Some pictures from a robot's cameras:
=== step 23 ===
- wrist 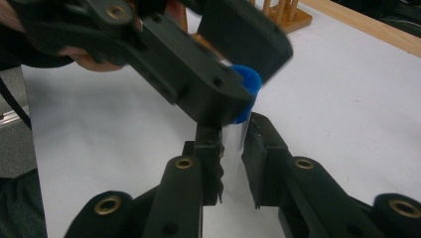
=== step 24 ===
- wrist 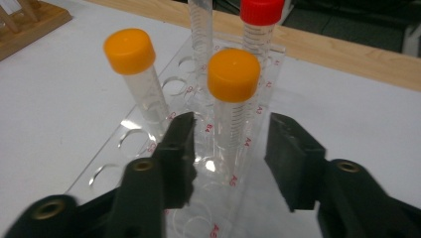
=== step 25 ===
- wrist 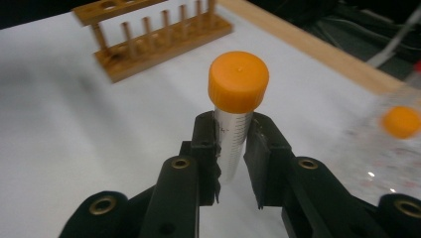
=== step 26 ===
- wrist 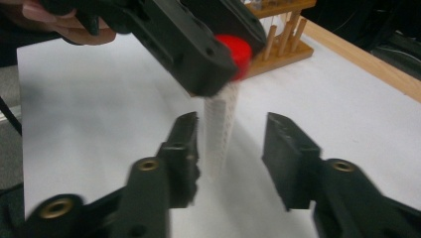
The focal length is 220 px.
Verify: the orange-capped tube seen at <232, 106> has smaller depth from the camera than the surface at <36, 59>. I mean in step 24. yes
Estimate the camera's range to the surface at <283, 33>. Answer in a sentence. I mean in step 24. It's roughly 33.5 centimeters from the lens.
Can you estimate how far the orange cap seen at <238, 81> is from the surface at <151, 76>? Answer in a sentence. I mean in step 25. I get 29.1 centimeters.
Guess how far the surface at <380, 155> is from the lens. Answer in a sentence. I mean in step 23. Its depth is about 22.3 centimeters.
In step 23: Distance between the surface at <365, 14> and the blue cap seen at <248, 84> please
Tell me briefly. Straight line: 176.2 centimeters.
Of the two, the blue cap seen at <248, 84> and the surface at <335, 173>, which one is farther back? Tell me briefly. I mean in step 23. Looks like the surface at <335, 173>.
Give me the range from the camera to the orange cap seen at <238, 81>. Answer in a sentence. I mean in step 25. I'd say 6.1 centimeters.
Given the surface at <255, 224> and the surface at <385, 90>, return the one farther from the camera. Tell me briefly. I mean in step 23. The surface at <385, 90>, I'd say.
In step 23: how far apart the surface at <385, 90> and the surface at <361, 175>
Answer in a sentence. It comes to 14.0 centimeters.
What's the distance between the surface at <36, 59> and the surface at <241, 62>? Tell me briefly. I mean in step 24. Best guess: 31.8 centimeters.
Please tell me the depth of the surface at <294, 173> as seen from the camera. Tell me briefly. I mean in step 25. About 6.6 centimeters.
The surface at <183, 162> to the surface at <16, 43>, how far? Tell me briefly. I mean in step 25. 45.9 centimeters or so.
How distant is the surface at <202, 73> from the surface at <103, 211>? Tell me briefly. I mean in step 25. Around 30.1 centimeters.
